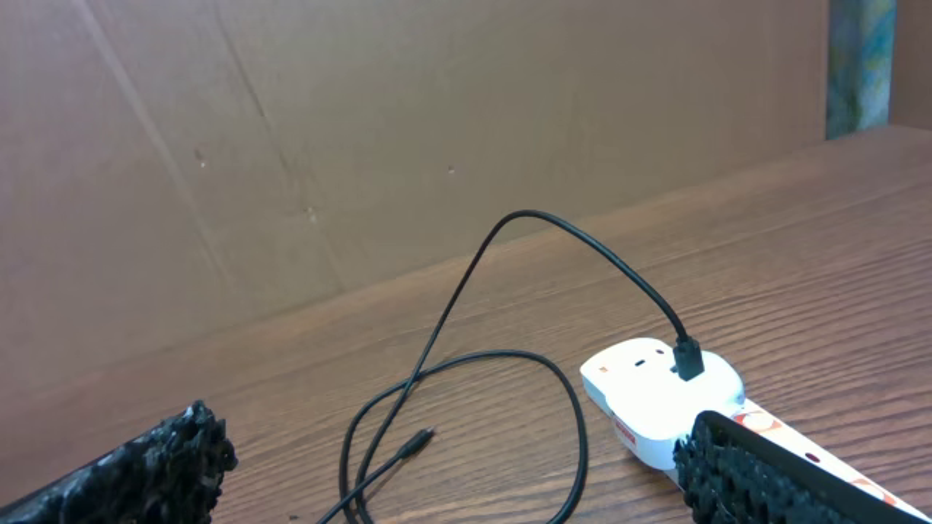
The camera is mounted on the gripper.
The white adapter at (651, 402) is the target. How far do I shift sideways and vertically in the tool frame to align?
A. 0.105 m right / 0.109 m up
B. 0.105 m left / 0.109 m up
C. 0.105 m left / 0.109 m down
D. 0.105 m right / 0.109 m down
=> D
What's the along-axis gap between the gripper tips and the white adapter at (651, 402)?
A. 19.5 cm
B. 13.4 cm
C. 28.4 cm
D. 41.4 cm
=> B
